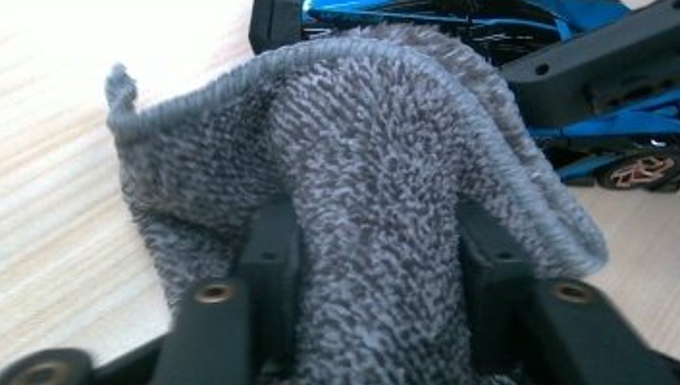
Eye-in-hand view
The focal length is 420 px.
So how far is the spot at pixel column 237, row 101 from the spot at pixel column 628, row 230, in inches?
5.1 inches

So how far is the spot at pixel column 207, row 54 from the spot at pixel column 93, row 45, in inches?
1.6 inches

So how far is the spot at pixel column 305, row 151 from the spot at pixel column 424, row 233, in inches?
1.1 inches

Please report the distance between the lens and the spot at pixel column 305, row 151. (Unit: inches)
3.1 inches

